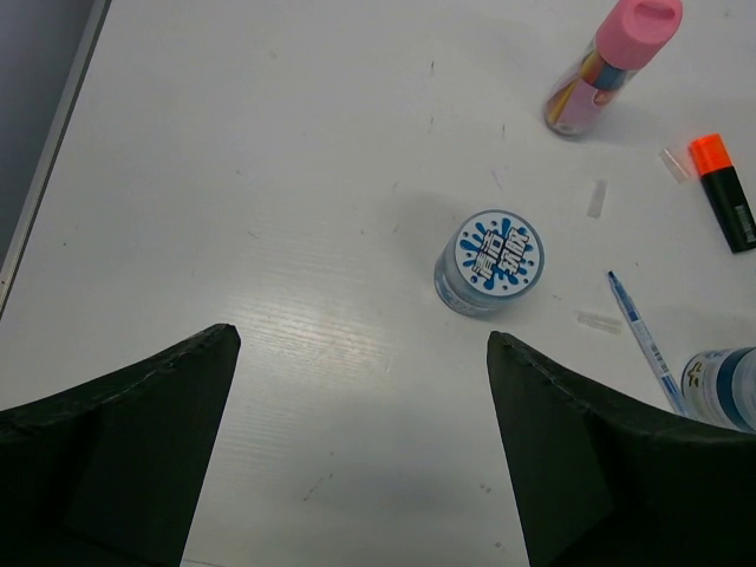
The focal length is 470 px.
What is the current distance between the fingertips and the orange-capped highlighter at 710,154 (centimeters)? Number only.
40.7
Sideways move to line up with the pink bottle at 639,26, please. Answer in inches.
6.7 right
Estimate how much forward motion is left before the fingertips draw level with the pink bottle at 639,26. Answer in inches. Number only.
9.2
